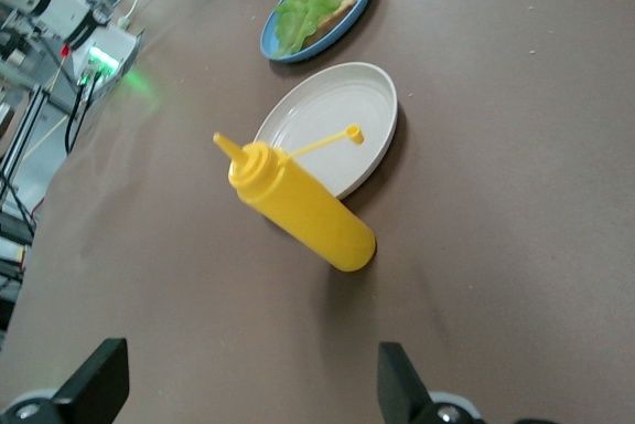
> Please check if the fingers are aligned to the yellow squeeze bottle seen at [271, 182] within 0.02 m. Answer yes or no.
No
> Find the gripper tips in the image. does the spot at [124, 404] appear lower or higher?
Lower
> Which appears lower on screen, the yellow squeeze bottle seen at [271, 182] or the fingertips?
The fingertips
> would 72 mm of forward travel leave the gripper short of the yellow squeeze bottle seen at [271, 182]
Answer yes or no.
Yes
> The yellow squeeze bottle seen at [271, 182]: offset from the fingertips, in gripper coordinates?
0.003 m to the right, 0.053 m up and 0.133 m forward
